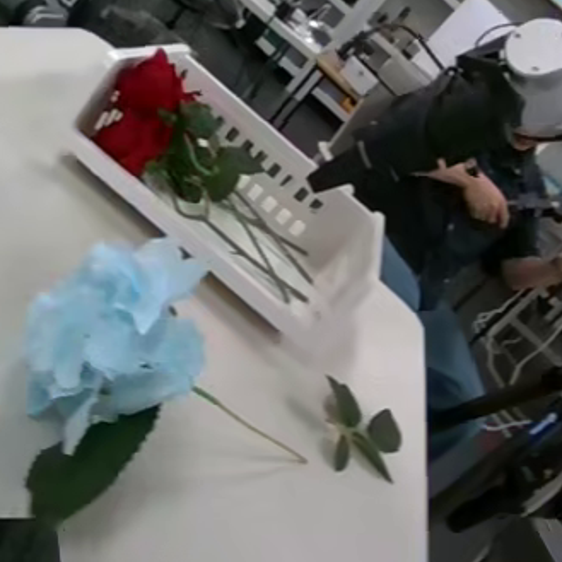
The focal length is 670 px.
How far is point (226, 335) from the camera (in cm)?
65.9
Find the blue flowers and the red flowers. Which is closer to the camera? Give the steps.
Blue flowers: at (113, 339), depth ≈ 39.2 cm
Red flowers: at (146, 117), depth ≈ 71.9 cm
Compare the depths: 39.2 < 71.9
Answer: blue flowers
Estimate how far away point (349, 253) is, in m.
0.879
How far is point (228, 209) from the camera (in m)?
0.875
